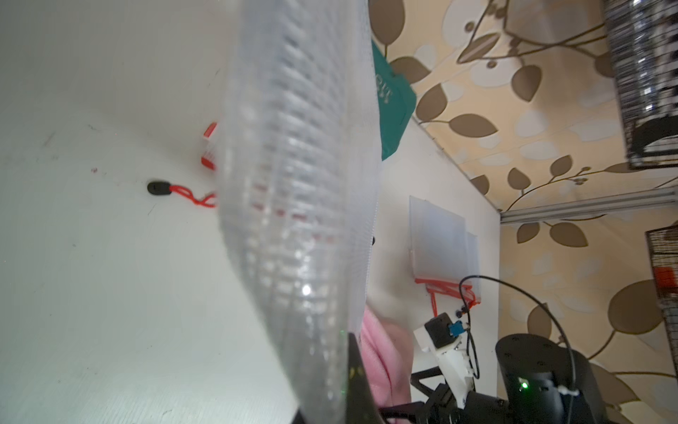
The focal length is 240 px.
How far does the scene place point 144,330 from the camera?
23.7cm

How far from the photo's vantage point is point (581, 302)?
634 mm

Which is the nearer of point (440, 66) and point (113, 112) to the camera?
point (113, 112)

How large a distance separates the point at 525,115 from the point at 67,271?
2.555 ft

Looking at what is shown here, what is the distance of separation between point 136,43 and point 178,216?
19.0 cm

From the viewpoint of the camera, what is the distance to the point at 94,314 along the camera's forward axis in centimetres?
21.8

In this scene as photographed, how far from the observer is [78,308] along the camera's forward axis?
21.3 cm

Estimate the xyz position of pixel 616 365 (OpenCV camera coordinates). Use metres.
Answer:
(0.648, 0.334, 0.548)

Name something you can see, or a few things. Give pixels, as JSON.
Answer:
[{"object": "mesh", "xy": [300, 184]}]

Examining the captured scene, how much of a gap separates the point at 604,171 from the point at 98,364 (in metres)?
0.989

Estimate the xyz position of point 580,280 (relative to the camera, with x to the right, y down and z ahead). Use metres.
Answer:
(0.673, 0.178, 0.654)

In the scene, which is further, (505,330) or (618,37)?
(505,330)

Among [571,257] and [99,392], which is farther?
[571,257]

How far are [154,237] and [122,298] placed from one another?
0.059 m

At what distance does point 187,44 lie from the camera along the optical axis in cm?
30.1

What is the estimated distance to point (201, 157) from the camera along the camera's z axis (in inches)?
11.47

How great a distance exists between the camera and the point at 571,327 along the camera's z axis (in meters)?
0.629

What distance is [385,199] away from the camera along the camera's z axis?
0.477 meters
